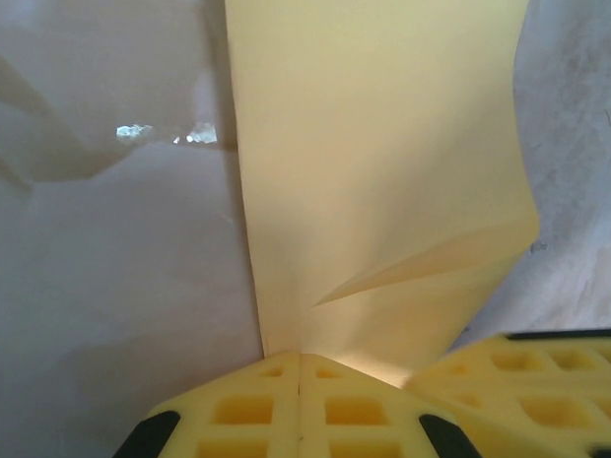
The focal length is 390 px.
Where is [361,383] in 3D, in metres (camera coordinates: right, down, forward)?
(0.011, 0.030, 0.074)

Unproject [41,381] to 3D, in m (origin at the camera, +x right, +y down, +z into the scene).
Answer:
(-0.043, 0.025, 0.062)

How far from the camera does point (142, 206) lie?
0.065 m

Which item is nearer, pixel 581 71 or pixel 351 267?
pixel 351 267

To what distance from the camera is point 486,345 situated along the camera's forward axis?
9.1cm

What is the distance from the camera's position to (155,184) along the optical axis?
6.5cm

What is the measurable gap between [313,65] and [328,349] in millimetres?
67

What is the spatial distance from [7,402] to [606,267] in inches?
10.43

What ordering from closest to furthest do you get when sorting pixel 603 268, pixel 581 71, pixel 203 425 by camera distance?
pixel 203 425
pixel 581 71
pixel 603 268

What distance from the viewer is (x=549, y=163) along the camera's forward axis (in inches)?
5.75

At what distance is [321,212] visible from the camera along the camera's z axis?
8.7 cm

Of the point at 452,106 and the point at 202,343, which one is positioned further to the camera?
the point at 452,106

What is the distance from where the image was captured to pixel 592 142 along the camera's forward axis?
16.4 centimetres

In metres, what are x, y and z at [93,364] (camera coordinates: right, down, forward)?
(-0.037, 0.024, 0.066)

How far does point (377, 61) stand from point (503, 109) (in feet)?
0.182

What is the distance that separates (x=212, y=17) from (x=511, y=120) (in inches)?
3.95

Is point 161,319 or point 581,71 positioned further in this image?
point 581,71

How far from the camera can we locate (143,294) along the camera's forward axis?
0.069 m

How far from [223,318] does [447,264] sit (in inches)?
2.83

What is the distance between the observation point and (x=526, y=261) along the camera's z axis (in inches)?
6.12

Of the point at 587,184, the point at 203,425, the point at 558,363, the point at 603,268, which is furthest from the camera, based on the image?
the point at 603,268

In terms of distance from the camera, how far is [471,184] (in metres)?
0.116

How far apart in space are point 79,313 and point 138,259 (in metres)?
0.013
